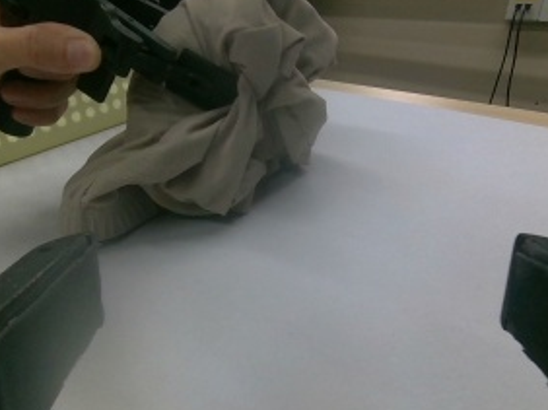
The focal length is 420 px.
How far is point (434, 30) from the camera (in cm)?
134.3
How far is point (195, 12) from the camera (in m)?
0.236
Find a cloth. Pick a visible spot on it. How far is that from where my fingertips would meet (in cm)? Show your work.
Where the fingertips would meet: at (295, 243), depth ≈ 11.2 cm
Cloth: at (185, 164), depth ≈ 23.1 cm
Ahead = object depth - fingertip depth = 23.1 - 11.2 = 11.9 cm
Right of the fingertips ≈ -5.0 cm
Down from the fingertips ≈ -3.7 cm
Total distance = √(ahead² + right² + down²) = √(11.9² + (-5.0)² + (-3.7)²) = 13.4 cm
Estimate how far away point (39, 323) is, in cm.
6.6
